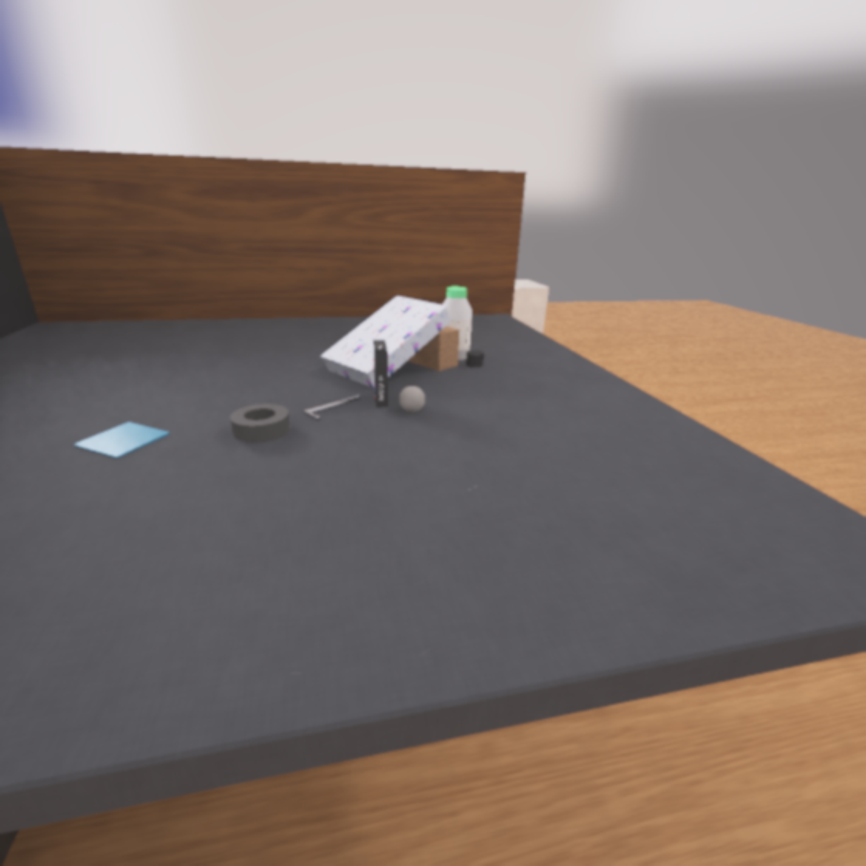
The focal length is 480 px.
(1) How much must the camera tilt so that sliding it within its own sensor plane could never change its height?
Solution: 65°
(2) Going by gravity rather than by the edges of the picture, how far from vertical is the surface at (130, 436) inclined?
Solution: 90°
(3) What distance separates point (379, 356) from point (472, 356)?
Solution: 215mm
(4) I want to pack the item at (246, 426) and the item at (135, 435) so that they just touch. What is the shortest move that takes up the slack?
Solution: 63mm
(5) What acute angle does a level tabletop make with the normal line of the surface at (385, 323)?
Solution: 65°
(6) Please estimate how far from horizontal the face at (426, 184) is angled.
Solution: 90°
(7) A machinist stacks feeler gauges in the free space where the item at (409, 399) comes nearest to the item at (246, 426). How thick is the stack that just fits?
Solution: 126mm
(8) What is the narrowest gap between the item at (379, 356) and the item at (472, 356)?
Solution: 173mm
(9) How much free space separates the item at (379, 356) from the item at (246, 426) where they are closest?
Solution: 106mm
